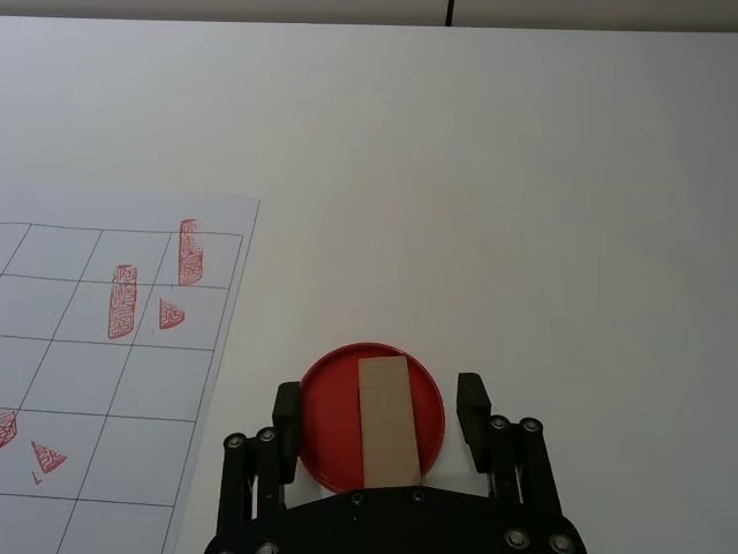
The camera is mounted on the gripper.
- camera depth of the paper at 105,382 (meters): 0.214
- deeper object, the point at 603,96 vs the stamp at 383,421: point at 603,96
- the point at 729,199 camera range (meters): 0.273
